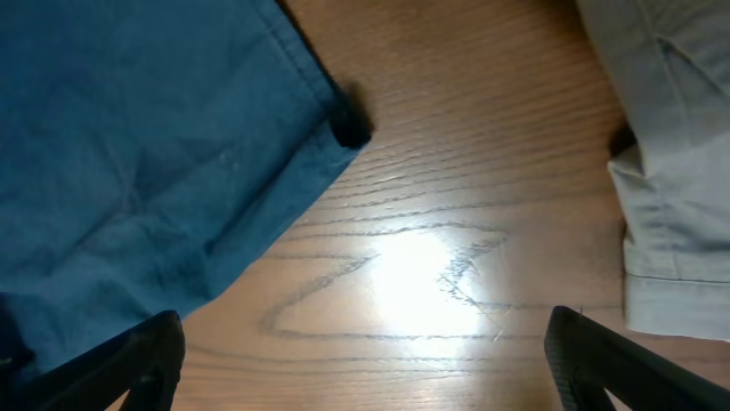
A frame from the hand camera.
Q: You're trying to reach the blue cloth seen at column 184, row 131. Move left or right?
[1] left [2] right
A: 1
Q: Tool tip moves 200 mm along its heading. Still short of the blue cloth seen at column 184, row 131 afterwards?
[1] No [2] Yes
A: 1
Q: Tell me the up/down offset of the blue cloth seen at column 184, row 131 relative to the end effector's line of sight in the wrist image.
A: up 14 mm
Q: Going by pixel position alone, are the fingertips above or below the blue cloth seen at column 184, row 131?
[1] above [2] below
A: 2
